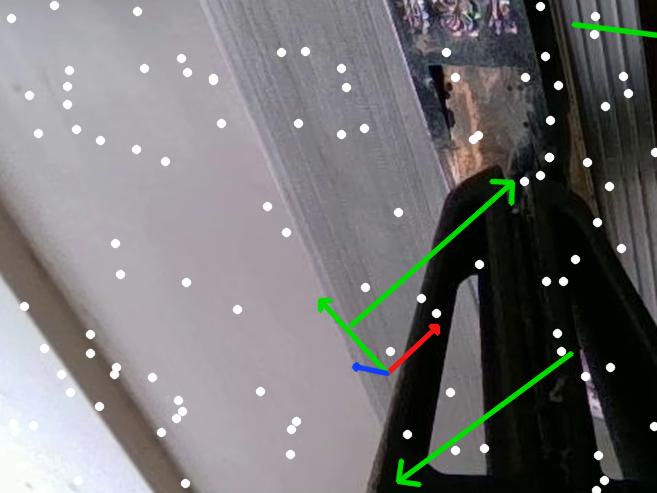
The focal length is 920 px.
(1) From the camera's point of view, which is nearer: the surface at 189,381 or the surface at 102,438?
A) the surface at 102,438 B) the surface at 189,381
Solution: B) the surface at 189,381
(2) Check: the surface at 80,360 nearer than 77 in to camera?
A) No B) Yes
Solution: B) Yes
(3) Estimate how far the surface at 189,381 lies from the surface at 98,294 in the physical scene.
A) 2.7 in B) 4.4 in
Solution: B) 4.4 in
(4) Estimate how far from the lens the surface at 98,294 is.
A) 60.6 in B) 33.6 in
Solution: B) 33.6 in
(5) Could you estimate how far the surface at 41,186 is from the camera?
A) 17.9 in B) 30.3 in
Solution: B) 30.3 in
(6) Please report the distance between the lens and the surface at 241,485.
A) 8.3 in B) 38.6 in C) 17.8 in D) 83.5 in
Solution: B) 38.6 in
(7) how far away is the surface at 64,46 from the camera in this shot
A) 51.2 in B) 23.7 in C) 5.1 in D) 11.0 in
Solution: B) 23.7 in
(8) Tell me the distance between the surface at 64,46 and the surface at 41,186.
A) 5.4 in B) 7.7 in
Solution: B) 7.7 in
